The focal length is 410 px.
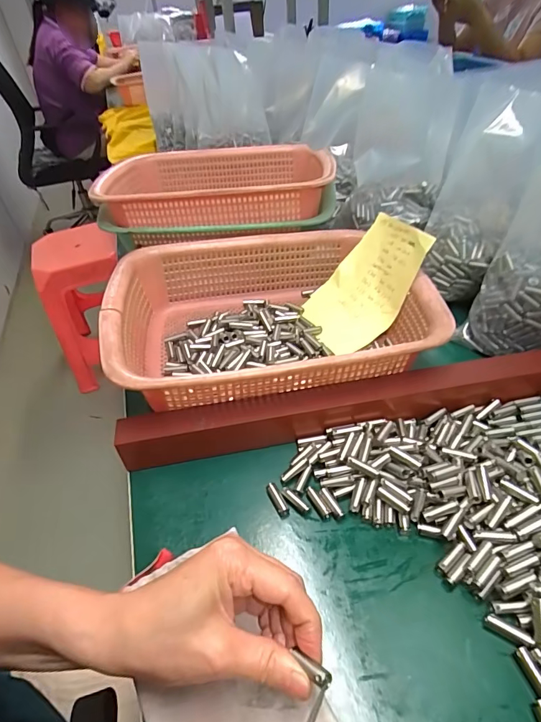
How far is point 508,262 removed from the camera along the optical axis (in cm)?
37.0

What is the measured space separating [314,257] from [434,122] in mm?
201

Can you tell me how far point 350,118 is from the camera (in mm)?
573

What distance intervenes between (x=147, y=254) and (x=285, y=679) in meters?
0.386

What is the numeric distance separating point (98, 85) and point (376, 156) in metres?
1.606

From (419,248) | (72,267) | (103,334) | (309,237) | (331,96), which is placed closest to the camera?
(103,334)

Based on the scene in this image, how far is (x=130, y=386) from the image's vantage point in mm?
292

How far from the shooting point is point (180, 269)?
458 millimetres

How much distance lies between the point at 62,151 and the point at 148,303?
6.398 ft

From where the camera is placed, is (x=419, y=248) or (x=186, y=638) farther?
(x=419, y=248)

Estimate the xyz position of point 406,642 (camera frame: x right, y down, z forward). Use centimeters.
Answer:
(8.0, 16.4, 23.8)

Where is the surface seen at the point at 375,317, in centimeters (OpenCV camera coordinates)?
(11.2, -4.6, 43.4)

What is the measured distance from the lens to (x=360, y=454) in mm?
315

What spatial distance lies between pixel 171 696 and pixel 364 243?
42.7 cm

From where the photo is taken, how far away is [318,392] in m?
0.341

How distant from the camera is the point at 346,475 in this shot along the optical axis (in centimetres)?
30.9

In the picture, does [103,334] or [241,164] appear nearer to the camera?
[103,334]

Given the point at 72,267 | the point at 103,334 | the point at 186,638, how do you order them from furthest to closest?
1. the point at 72,267
2. the point at 103,334
3. the point at 186,638

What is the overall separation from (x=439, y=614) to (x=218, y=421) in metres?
0.193

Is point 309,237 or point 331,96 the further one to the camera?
point 331,96

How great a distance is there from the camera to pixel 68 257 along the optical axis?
49.54 inches

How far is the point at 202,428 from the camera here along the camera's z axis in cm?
31.4

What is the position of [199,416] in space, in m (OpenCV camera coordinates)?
(-0.056, 0.044, 0.322)
